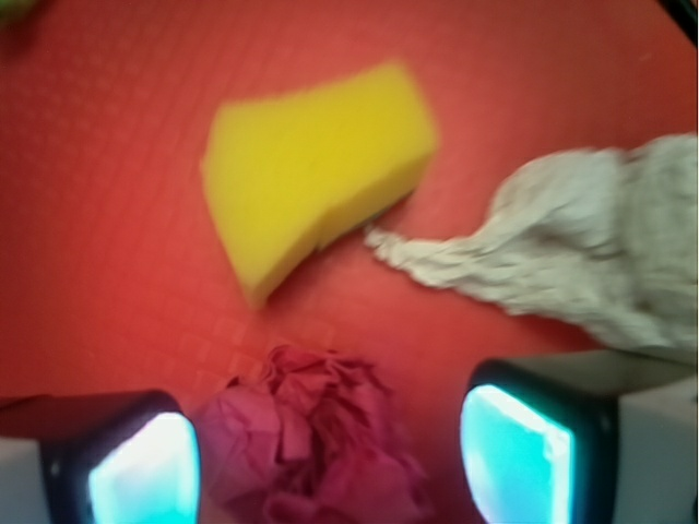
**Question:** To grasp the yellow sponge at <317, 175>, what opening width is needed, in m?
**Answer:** Probably around 0.037 m.

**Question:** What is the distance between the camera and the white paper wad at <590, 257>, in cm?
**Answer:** I'd say 9.4 cm.

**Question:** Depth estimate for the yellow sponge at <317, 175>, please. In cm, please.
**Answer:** 7.7 cm from the camera.

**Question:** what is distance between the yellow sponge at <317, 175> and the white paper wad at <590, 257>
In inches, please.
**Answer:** Approximately 3.0 in.

